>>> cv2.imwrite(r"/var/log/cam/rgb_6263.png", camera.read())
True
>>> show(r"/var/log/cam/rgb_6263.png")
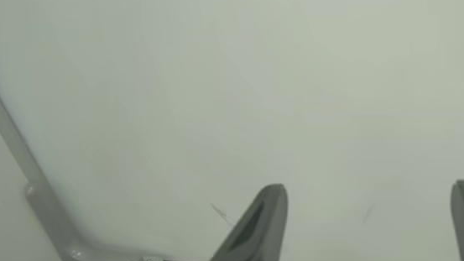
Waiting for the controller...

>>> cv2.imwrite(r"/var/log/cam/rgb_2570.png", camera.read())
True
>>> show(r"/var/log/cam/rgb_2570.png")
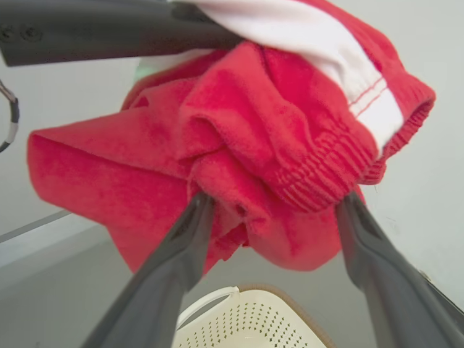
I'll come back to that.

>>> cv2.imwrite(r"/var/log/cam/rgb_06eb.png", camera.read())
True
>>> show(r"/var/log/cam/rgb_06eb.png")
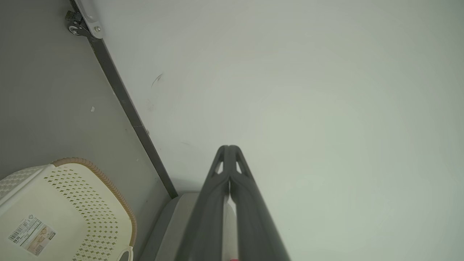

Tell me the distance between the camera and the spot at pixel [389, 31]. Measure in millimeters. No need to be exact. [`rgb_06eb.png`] 417 mm.
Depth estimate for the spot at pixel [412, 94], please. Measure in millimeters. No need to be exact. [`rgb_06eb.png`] 492 mm.
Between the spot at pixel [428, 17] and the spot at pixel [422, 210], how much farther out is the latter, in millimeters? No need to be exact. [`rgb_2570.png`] 88 mm.
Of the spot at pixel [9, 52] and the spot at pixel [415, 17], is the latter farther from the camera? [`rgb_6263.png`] No.
